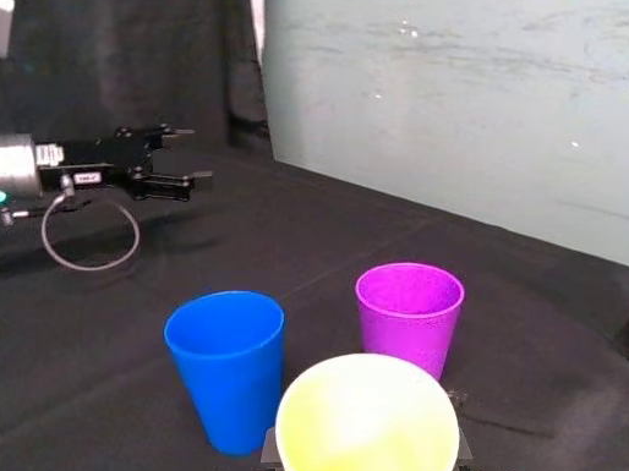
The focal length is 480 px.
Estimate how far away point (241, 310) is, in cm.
29.0
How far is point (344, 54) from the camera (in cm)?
97.4
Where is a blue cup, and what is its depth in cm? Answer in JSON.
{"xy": [224, 335], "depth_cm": 29.7}
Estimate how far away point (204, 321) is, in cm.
28.6
